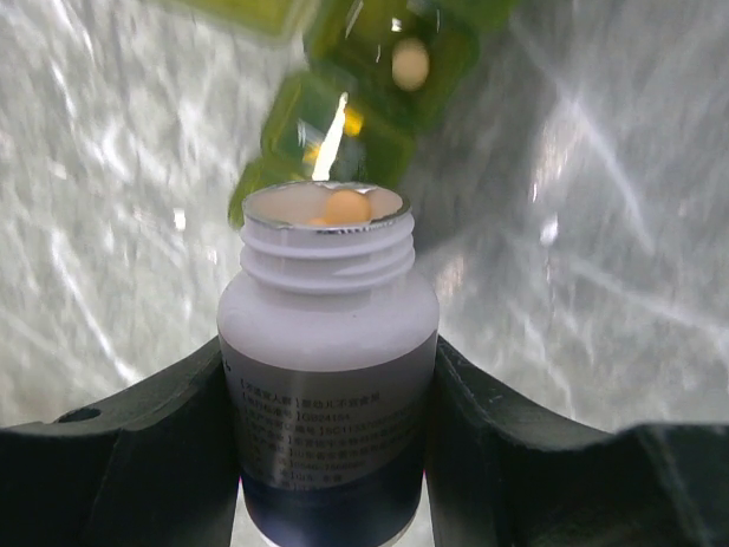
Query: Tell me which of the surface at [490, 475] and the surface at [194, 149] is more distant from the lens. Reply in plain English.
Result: Looks like the surface at [194, 149].
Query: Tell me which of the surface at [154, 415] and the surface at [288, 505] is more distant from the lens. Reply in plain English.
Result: Looks like the surface at [288, 505].
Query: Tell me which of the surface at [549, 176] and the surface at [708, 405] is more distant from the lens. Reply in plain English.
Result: Looks like the surface at [708, 405].
